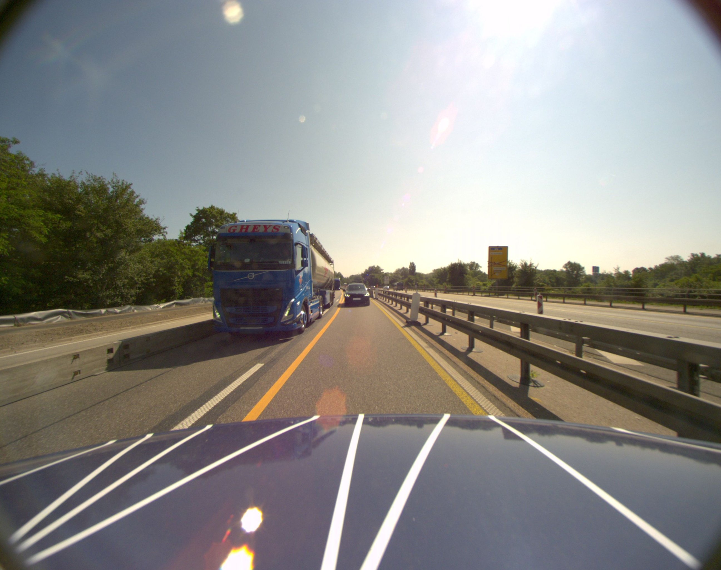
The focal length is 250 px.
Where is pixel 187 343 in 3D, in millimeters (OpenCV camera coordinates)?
(-4990, 1579, 7233)

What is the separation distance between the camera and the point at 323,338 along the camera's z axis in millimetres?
8093

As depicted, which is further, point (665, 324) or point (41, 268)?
point (41, 268)

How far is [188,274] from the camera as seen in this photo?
77.4 ft

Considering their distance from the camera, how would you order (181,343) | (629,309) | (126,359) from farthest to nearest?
(629,309) → (181,343) → (126,359)

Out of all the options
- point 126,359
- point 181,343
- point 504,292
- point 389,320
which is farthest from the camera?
point 504,292

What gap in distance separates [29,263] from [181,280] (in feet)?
29.6

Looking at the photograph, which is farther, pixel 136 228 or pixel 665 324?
pixel 136 228

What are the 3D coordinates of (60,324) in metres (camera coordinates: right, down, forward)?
(-13.40, 1.64, 11.25)

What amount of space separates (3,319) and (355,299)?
16.4 meters

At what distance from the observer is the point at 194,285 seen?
25.1 m

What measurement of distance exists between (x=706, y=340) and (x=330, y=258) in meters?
17.8

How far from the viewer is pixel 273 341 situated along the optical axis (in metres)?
7.91

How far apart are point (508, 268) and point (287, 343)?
133ft

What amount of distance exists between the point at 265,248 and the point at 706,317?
66.8 feet

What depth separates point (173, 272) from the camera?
20.7 metres

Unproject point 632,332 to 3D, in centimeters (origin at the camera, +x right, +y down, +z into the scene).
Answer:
(1017, 168, 950)

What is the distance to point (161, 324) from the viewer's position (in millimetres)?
12002

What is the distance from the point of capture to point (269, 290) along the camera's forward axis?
710 centimetres

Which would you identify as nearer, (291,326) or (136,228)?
(291,326)

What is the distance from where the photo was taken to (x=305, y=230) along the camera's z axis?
9272mm

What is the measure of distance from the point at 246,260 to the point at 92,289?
13.8 metres

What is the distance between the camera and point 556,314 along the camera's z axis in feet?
47.9
